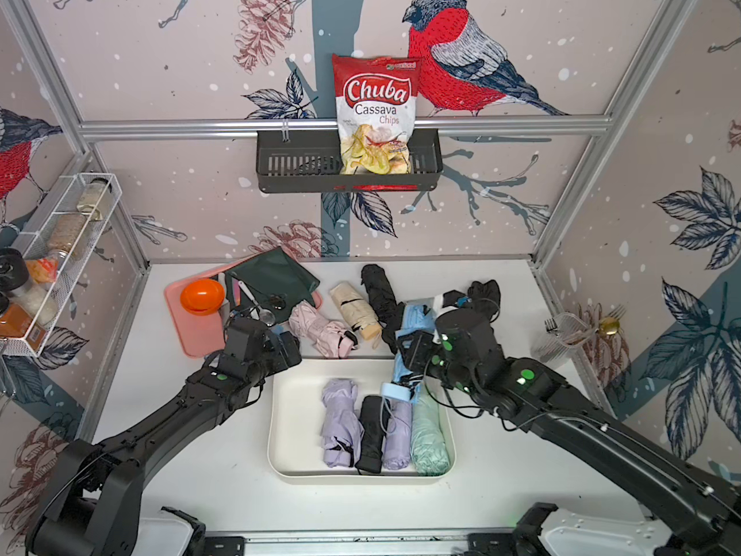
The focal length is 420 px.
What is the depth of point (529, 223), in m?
1.22
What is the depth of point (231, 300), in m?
1.13
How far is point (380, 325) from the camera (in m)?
1.06
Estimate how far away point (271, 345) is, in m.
0.79
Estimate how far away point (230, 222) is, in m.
1.19
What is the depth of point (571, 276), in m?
1.14
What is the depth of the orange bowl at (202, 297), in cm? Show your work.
Edge pixels: (180, 297), (223, 297)
Actual span: about 10.8 cm
Span in pixels = 223 - 180 = 43 px
Depth = focal length * actual span / span in pixels = 420 * 10.8 / 43 = 105.5 cm
